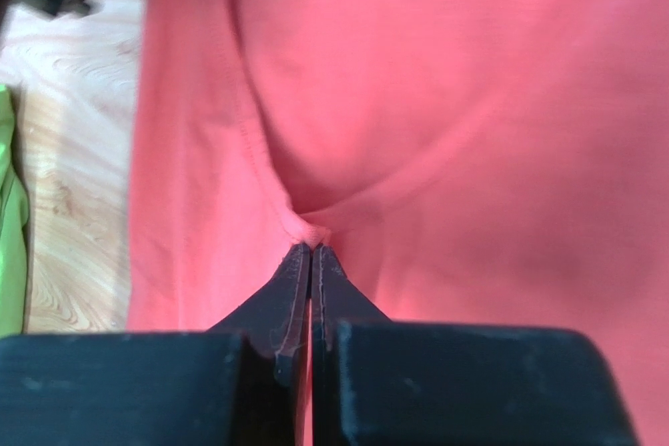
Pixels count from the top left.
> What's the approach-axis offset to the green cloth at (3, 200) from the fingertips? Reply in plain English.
Along where the gripper points, the separation between its tips and the green cloth is 13 centimetres.
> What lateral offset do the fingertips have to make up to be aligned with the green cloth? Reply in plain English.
With respect to the gripper tips, the lateral displacement of the green cloth is 24 centimetres left.
